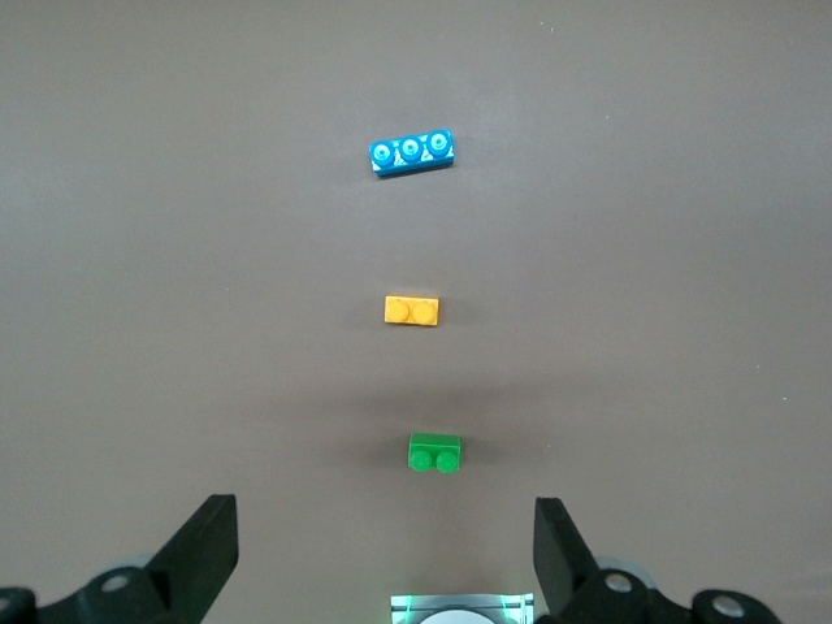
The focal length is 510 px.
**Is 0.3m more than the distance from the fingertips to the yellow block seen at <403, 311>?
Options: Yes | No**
No

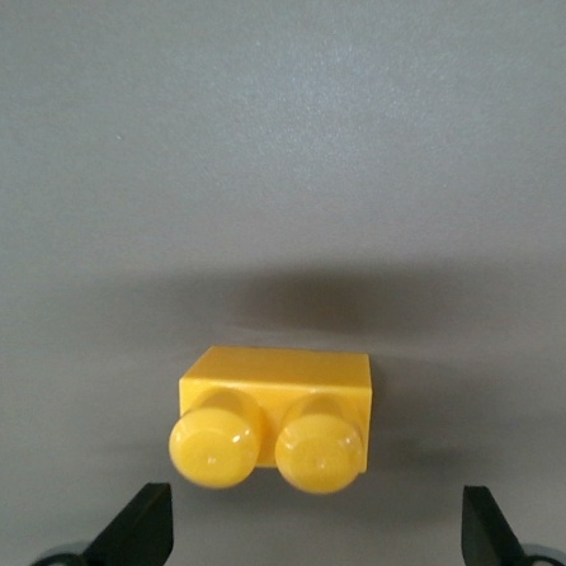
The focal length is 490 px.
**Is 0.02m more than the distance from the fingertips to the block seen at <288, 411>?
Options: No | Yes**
No

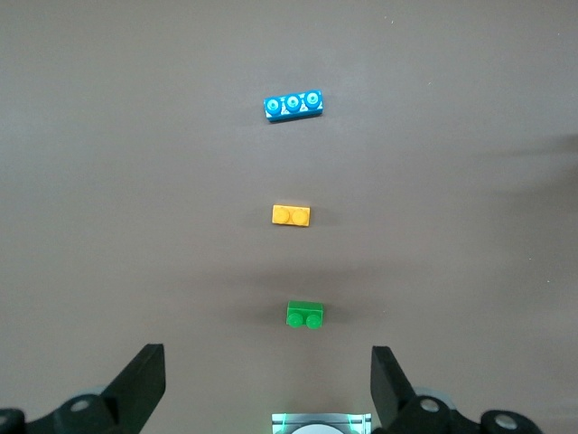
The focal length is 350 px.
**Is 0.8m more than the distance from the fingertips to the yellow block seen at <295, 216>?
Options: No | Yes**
Yes

